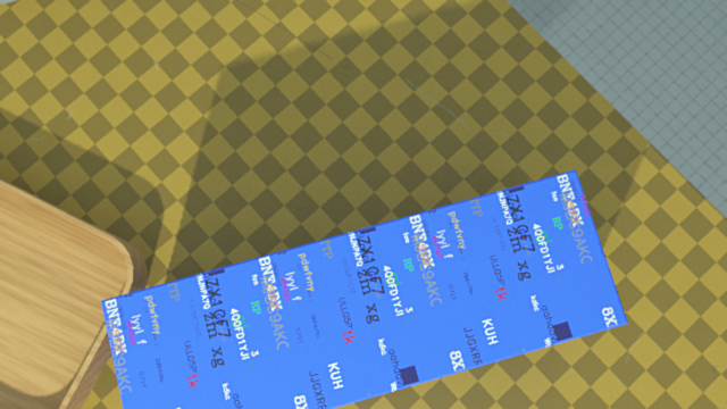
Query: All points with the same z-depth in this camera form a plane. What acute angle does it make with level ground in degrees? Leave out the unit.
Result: 10
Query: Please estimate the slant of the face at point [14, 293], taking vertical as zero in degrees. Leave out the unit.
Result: 90
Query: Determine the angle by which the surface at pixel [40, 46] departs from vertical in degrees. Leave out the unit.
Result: 90
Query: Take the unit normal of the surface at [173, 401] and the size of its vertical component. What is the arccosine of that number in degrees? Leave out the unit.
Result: 0
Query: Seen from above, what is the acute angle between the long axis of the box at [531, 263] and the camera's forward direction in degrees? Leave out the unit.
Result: 75
